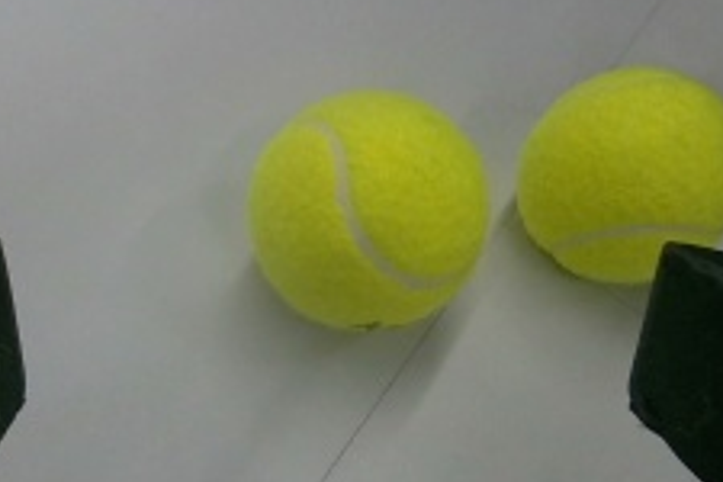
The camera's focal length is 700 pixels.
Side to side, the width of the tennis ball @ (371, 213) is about 0.061 meters.
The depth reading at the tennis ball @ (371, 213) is 0.169 meters.
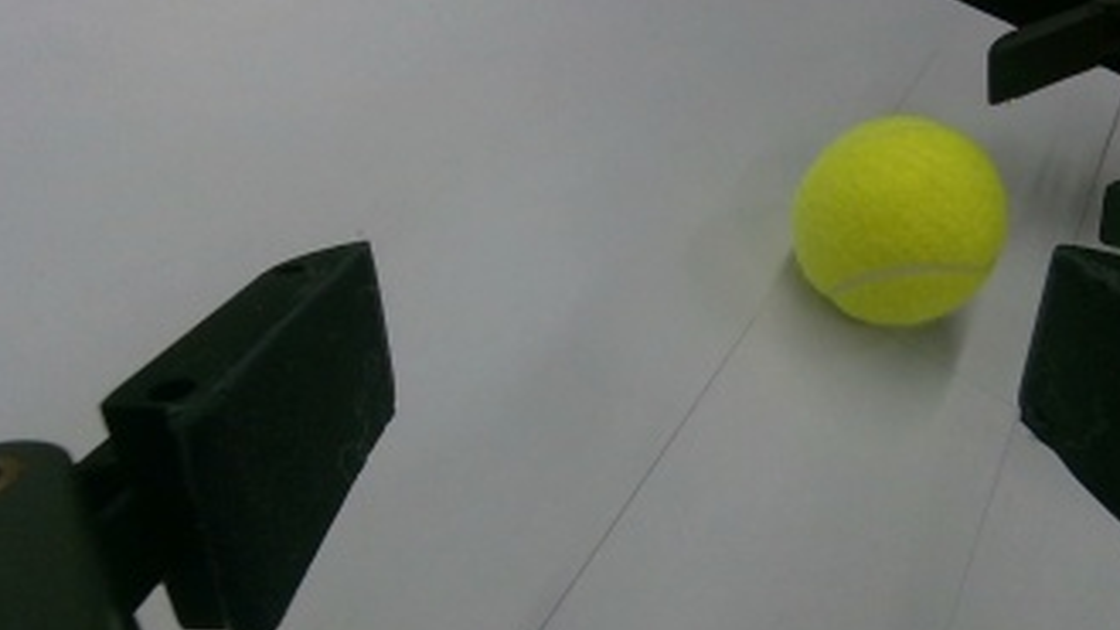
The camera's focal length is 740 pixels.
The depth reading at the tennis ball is 0.212 meters.
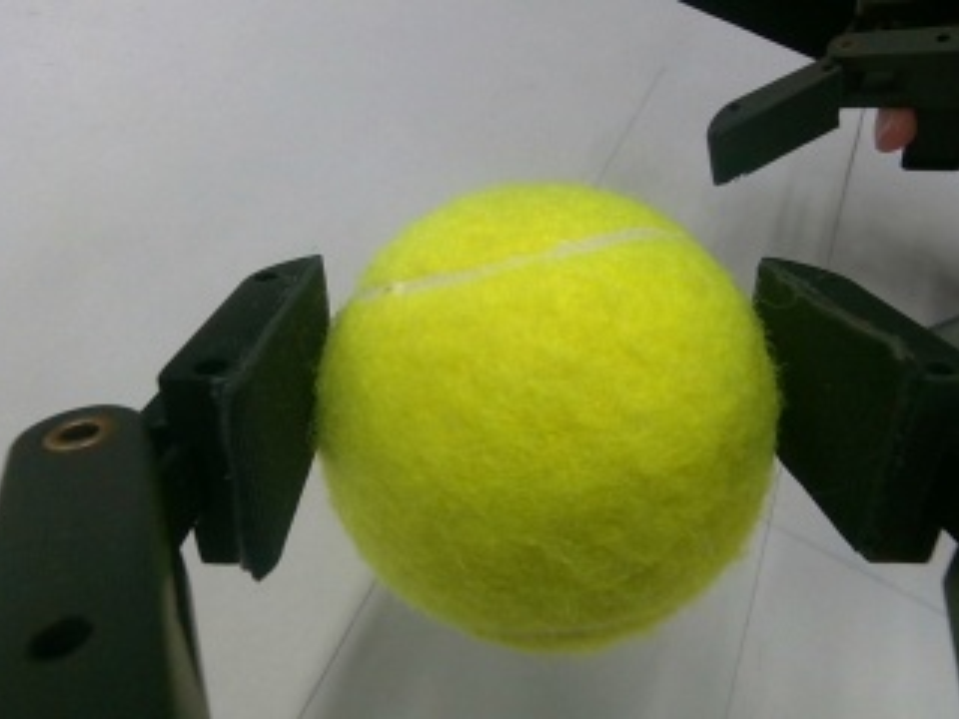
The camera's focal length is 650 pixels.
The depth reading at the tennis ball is 0.077 meters.
